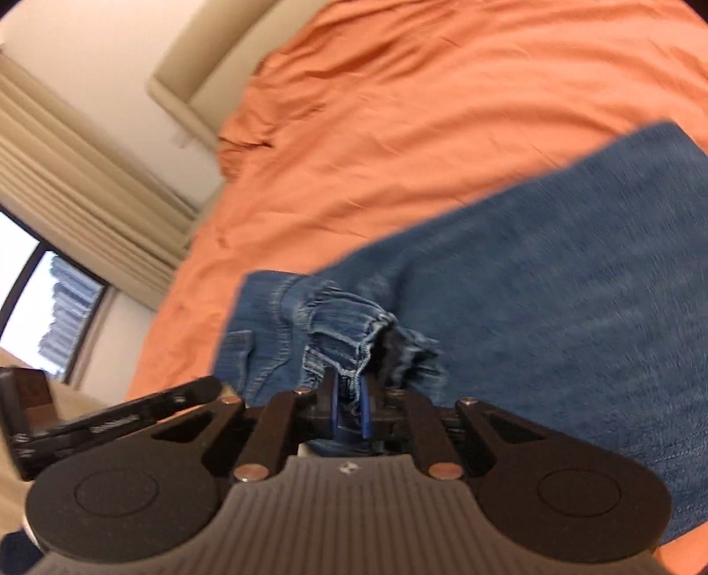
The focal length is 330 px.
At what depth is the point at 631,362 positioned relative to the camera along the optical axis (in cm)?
10.8

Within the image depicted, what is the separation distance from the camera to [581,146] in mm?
183

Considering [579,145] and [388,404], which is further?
[579,145]

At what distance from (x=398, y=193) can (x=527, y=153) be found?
0.12 meters

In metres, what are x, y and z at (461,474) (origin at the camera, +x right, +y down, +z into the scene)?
(0.021, 0.034, 0.055)

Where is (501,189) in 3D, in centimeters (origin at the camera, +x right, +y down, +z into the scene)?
(10.6, -7.7, 20.9)

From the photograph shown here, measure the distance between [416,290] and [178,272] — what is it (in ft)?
2.63

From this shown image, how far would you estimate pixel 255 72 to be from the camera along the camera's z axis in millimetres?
916

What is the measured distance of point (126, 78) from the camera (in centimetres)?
102.2

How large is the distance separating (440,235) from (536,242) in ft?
0.24

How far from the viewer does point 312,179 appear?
0.46 metres

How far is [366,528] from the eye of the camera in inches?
1.65

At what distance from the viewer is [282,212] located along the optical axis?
47.5 cm

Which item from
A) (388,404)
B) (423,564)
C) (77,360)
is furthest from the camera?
(77,360)

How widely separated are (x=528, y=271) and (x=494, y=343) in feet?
0.16

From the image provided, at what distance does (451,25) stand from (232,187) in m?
0.70

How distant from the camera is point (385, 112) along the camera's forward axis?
1.360 feet

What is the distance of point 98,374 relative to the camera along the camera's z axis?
1.09 meters

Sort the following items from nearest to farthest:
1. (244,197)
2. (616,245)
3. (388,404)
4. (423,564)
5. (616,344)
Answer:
(423,564) → (388,404) → (616,344) → (616,245) → (244,197)

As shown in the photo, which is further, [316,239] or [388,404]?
[316,239]

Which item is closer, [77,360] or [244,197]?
[244,197]

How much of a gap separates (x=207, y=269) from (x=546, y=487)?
52.6 centimetres

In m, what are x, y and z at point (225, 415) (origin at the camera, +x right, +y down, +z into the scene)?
(-0.033, 0.031, 0.078)
